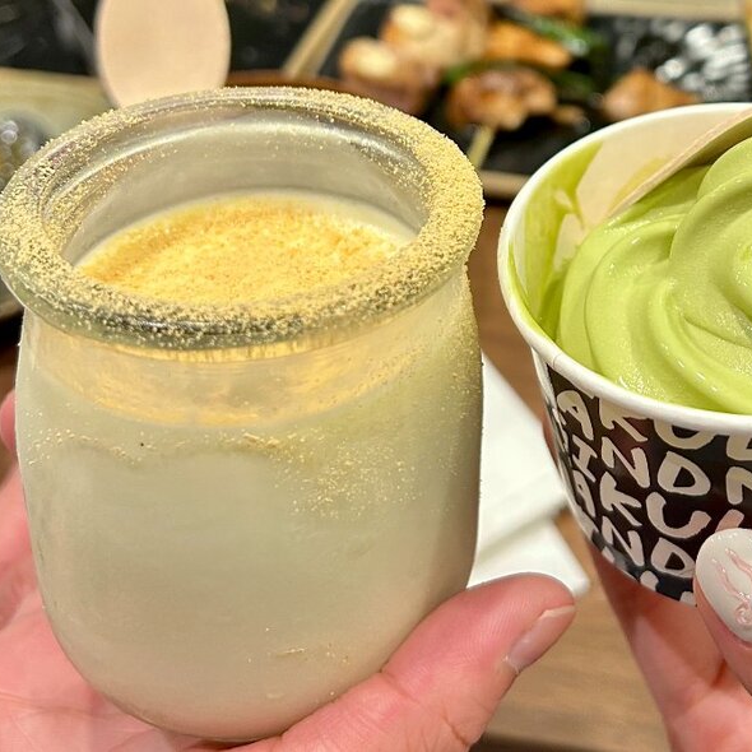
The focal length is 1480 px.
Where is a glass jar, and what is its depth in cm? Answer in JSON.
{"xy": [244, 416], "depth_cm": 20.5}
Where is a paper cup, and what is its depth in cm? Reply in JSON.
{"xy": [713, 453], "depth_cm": 22.5}
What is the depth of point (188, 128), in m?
0.241
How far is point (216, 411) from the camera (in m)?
0.205
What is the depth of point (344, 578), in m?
0.219
